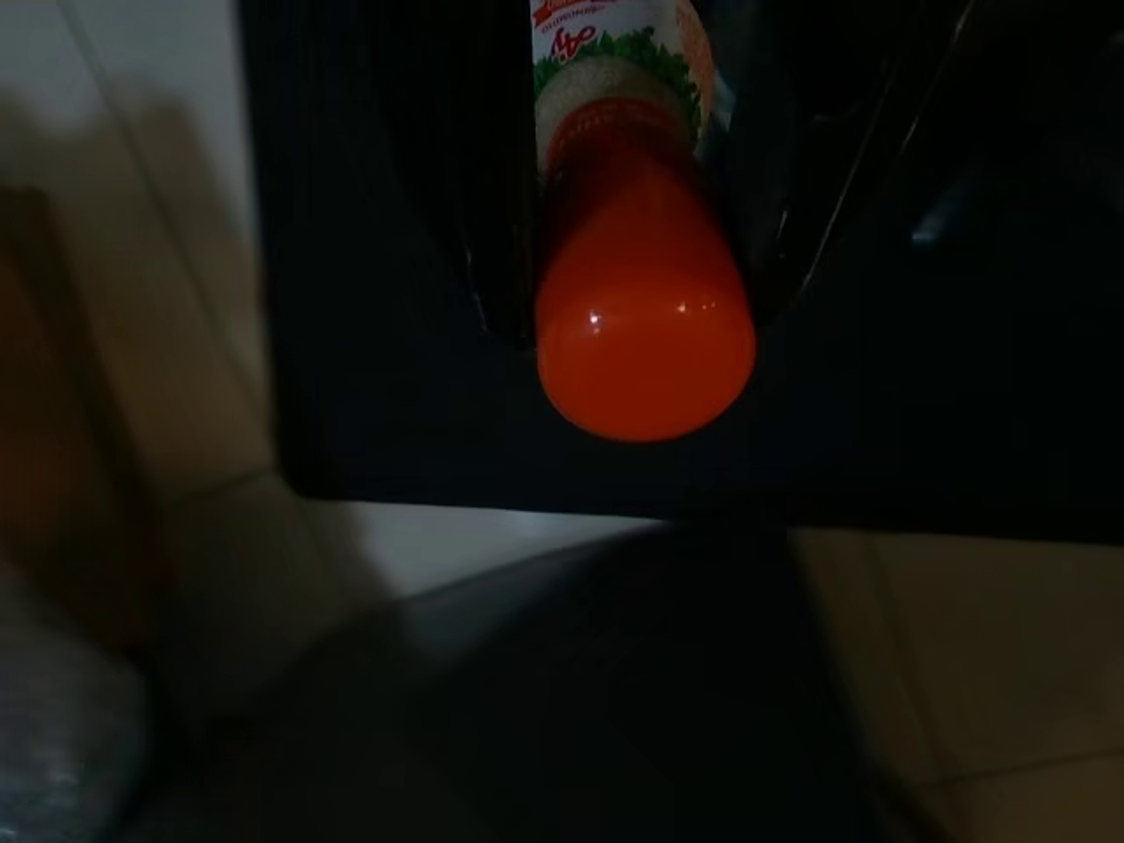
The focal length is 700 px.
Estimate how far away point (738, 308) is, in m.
0.071
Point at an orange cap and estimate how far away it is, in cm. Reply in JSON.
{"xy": [641, 311], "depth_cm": 7.0}
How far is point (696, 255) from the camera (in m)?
0.072
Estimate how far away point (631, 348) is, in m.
0.072
